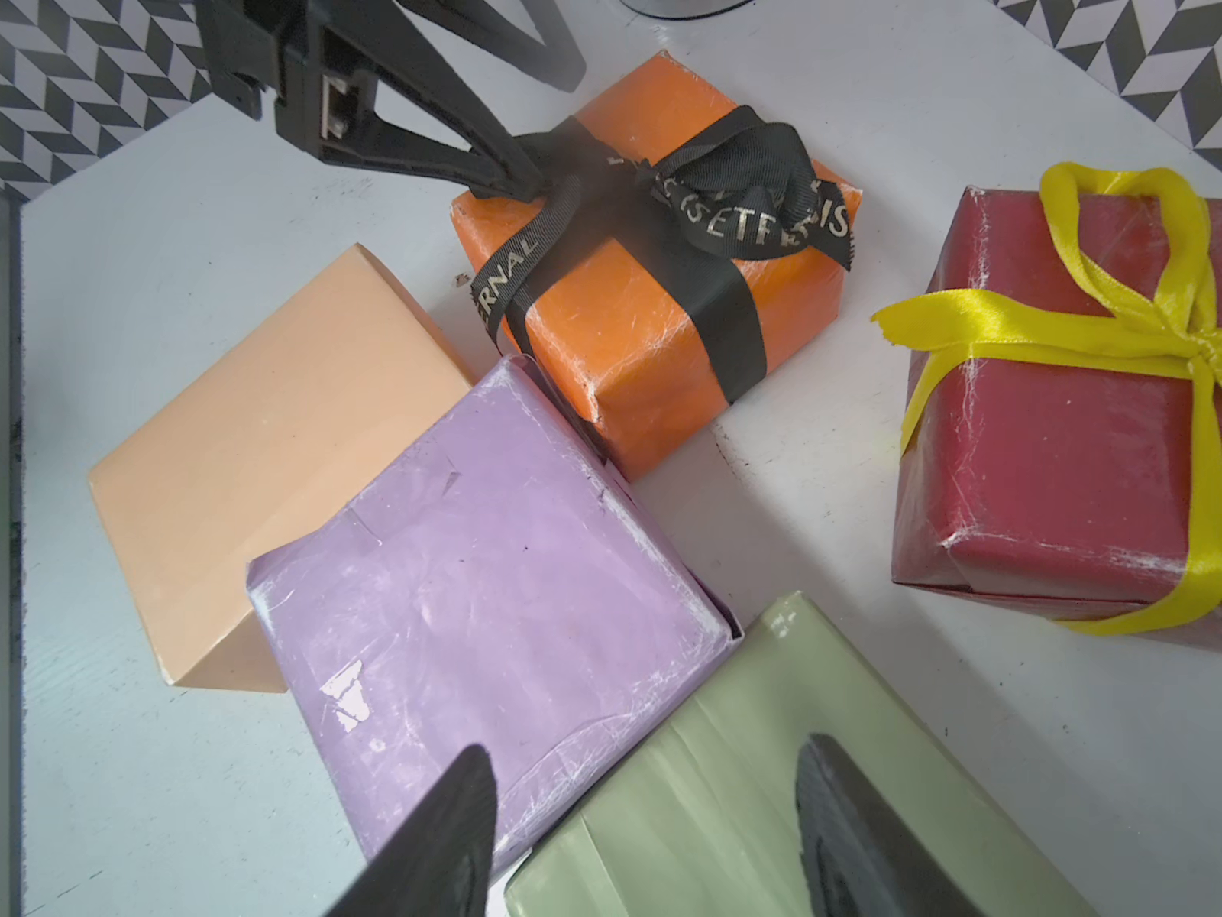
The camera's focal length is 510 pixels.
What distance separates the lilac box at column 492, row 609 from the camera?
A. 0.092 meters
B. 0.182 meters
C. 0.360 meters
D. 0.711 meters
B
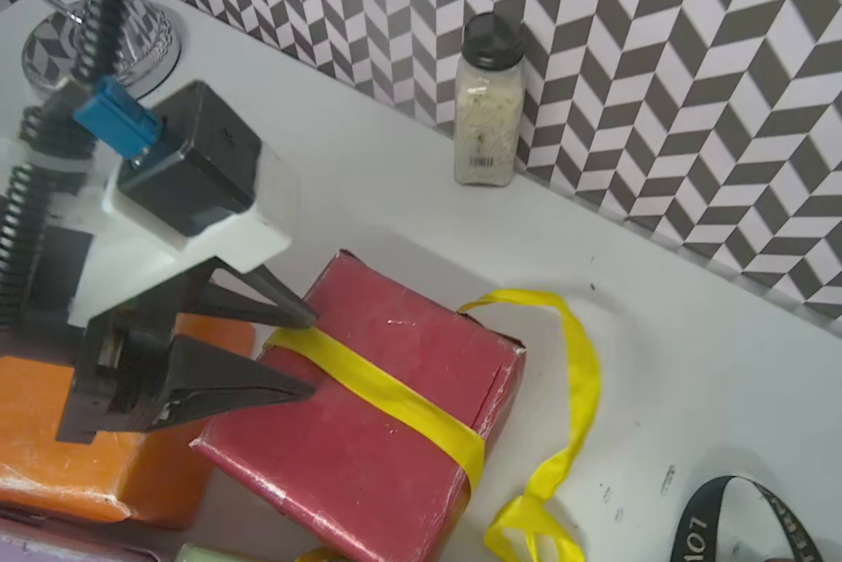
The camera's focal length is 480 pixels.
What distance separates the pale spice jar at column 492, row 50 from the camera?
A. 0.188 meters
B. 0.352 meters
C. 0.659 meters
B
